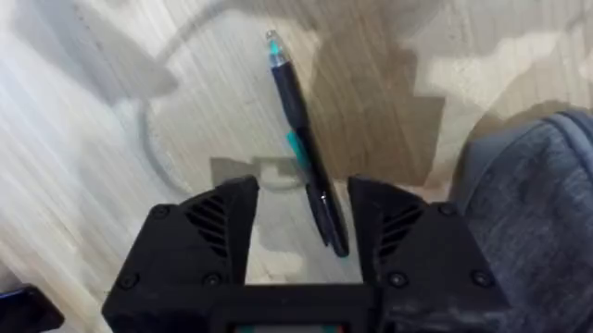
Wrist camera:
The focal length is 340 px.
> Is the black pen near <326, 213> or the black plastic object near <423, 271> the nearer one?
The black plastic object.
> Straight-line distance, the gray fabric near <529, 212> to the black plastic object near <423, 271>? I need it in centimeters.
8.9 cm.
